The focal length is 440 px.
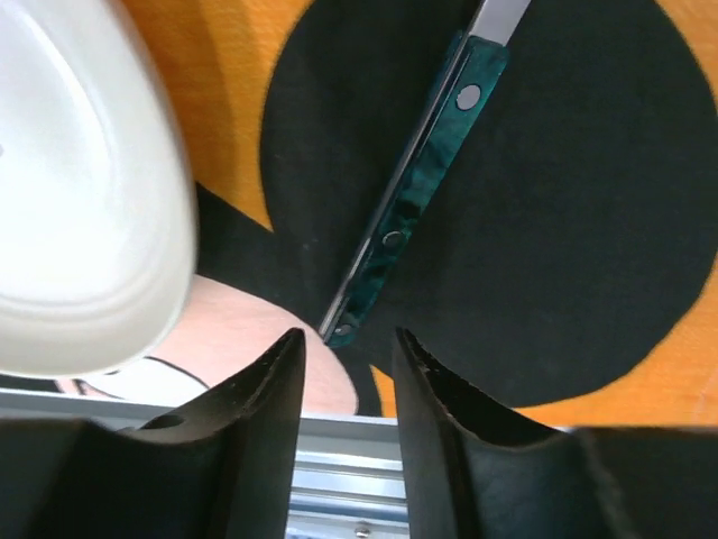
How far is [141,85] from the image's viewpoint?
0.097m

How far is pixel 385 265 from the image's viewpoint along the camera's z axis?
0.147 meters

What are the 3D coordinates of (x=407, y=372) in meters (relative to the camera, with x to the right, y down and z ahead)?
(0.012, 0.025, 0.109)

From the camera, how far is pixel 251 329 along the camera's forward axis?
180 millimetres

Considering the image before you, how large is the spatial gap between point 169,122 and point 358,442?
18.4cm

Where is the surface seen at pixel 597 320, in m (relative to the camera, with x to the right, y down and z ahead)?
(0.082, 0.016, 0.151)

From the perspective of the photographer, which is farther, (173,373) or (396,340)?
(173,373)

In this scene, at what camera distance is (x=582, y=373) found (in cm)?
16.7

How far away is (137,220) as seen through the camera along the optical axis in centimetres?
14.4

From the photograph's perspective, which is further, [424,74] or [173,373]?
[173,373]

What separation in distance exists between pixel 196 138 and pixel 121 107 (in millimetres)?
21

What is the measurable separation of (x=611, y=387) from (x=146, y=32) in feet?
0.644

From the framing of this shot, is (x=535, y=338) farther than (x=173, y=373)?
No

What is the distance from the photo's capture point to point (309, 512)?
0.922 feet

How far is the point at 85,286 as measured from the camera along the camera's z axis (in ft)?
0.572

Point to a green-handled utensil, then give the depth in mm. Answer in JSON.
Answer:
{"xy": [410, 202], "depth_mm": 131}

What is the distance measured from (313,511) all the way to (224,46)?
268mm

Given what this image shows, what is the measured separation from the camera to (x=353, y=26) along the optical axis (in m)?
0.107
